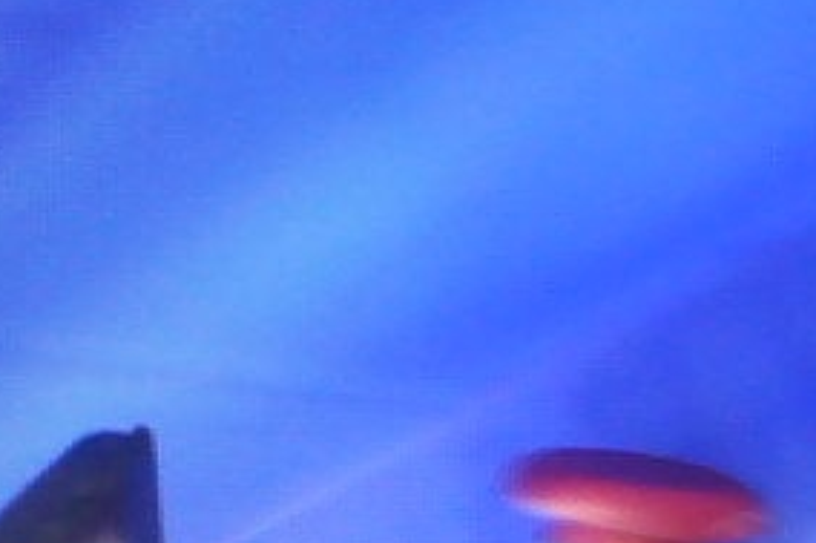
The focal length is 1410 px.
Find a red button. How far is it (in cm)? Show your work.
Position in the image: (636, 512)
Edge pixels: (509, 488), (751, 536)
Size in the image = √((751 - 509)² + (536 - 488)²) = 247 px
Actual size ≈ 3.7 cm
Distance = focal length × actual size / size in the image = 1410 × 3.7 / 247 = 21.1 cm
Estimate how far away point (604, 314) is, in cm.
23.6
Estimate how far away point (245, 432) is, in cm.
24.9
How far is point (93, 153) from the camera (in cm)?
16.3
